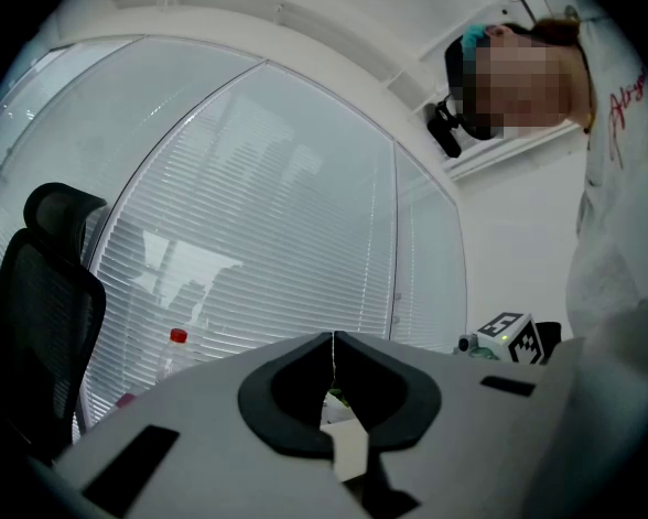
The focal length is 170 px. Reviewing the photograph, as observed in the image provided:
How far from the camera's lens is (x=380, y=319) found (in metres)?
0.687

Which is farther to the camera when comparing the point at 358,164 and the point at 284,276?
the point at 358,164

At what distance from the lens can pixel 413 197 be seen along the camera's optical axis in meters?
1.020

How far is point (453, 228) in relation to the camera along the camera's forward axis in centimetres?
131.2

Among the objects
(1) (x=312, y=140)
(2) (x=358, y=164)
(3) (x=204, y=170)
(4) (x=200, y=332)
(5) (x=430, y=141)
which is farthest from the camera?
(5) (x=430, y=141)

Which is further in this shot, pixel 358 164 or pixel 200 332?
pixel 358 164

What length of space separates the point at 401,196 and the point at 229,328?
1095 millimetres

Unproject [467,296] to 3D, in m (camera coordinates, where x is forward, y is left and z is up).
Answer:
(1.229, -1.338, -0.361)

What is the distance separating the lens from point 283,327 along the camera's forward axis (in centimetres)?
49.8

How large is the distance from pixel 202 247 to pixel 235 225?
11.9 cm

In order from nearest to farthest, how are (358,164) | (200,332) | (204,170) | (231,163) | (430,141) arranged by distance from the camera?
(200,332) → (204,170) → (231,163) → (358,164) → (430,141)

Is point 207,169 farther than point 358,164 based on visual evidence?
No

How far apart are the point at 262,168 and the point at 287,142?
0.189 metres

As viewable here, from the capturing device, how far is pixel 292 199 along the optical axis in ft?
1.940

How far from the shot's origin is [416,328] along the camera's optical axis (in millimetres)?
795

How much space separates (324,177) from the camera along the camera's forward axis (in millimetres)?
680

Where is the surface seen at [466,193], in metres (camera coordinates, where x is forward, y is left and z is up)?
(1.618, -1.816, 0.847)

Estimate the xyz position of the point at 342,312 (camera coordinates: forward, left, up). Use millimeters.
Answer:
(604, -67, -199)

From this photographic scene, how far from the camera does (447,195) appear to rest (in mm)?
1419

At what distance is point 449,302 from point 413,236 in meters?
0.611

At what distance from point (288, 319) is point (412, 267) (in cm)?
72.2

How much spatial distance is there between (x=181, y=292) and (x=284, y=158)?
597 millimetres

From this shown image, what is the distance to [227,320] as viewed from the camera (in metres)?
0.429
